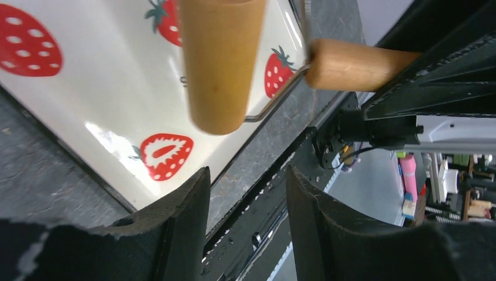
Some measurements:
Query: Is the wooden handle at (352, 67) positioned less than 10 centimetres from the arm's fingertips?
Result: yes
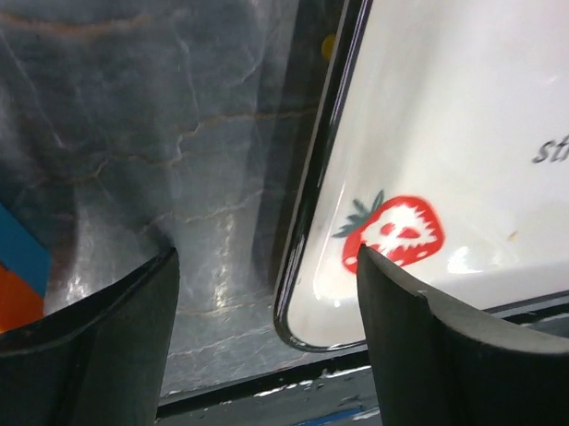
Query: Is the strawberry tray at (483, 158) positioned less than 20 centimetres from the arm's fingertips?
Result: yes
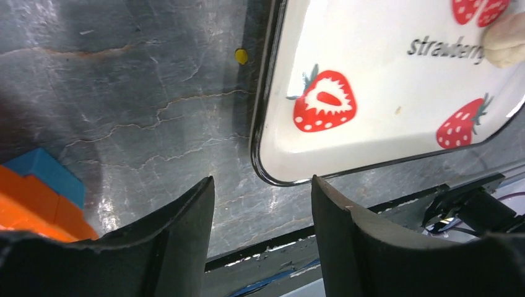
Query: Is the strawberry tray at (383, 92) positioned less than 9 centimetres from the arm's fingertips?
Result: no
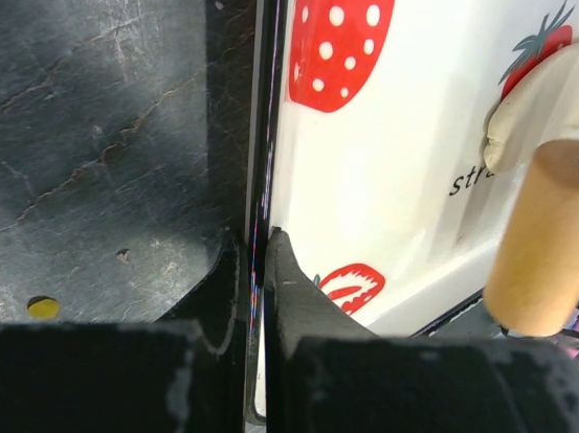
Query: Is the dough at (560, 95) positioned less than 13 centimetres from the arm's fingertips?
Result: no
